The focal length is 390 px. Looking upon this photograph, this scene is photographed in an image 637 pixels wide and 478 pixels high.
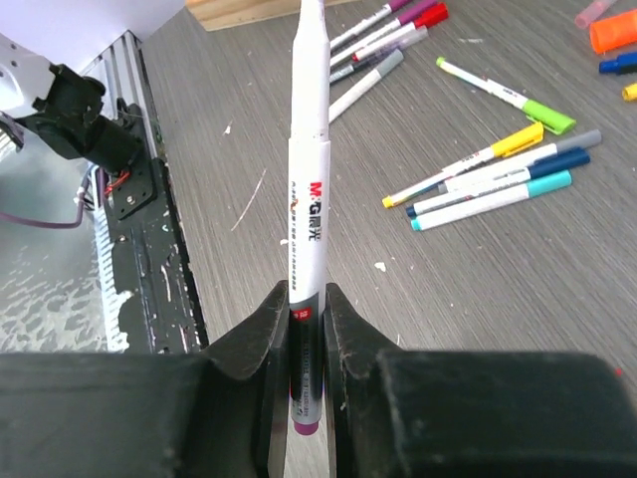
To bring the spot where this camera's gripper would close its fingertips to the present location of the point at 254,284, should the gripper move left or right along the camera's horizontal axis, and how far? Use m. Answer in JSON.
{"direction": "left", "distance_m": 0.058}

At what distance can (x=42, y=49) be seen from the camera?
68.7 cm

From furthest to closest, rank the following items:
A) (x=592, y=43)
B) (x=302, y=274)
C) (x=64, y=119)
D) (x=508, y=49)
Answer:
(x=64, y=119), (x=508, y=49), (x=592, y=43), (x=302, y=274)

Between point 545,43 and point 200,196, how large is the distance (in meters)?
0.39

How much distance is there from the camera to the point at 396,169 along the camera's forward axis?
1.207 feet

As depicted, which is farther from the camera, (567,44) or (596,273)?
(567,44)

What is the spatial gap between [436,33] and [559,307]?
0.29 m

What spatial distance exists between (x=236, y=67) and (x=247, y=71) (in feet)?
0.08

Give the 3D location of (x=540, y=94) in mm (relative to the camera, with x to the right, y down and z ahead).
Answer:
(194, -127, 330)

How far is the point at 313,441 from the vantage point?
0.32m

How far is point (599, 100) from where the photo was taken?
1.008 feet

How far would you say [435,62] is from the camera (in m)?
0.39

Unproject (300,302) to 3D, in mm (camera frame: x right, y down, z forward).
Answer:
(-4, 17, 112)

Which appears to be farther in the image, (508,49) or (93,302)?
(93,302)

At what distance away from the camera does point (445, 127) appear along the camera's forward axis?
360 millimetres

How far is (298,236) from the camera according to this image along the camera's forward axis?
0.10 meters

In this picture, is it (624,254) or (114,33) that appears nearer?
(624,254)

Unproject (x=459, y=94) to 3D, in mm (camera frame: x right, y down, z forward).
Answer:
(137, -140, 365)

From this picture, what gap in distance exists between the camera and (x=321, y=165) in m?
0.10

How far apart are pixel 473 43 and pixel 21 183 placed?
2.488ft

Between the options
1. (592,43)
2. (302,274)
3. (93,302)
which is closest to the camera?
(302,274)

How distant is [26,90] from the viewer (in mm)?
406

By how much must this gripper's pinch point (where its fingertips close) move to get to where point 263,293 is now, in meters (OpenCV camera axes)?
(-0.047, 0.031, 0.239)

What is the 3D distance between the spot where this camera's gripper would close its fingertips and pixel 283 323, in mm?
47

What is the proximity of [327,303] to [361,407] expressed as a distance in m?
0.07

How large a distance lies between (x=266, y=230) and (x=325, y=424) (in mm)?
197

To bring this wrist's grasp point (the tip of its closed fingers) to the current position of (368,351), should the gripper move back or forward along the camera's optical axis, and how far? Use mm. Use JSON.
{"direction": "back", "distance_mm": 68}
